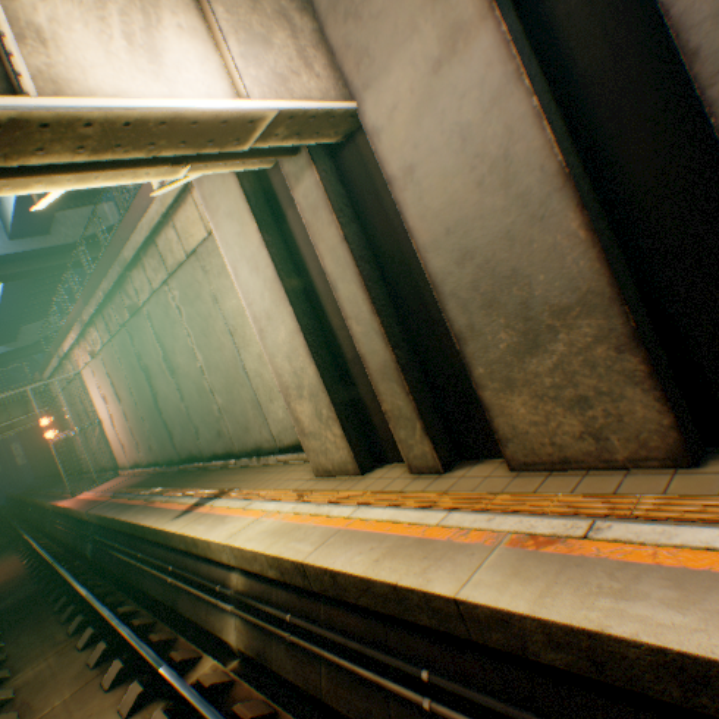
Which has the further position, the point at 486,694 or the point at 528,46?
the point at 528,46

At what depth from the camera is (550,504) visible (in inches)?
166

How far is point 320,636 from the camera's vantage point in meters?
5.01

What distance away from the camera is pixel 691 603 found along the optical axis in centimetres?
275

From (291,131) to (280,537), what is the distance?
4697mm

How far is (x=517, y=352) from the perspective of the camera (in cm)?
462

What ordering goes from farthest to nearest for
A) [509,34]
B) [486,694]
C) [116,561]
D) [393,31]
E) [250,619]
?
1. [116,561]
2. [250,619]
3. [393,31]
4. [509,34]
5. [486,694]

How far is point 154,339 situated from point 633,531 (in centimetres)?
1224

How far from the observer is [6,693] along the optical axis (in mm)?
7234

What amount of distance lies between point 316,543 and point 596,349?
136 inches

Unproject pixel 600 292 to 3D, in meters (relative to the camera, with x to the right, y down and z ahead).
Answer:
(1.92, -0.55, 3.94)

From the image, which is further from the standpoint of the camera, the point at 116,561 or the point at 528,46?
the point at 116,561

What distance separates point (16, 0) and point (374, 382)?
4923 millimetres

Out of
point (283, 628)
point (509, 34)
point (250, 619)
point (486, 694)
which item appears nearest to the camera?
point (486, 694)

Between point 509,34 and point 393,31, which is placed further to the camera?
point 393,31

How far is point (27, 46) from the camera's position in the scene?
9.59 ft

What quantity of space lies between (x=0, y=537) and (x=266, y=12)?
31.0 meters

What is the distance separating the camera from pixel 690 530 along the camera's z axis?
3.29m

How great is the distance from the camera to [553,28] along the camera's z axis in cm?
378

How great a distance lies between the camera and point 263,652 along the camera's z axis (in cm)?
580

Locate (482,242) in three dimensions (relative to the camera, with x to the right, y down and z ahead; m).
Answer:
(1.13, -1.10, 4.46)

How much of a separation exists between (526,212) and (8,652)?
1193cm

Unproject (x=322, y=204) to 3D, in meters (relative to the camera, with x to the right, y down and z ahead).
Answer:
(-0.47, -1.91, 5.63)
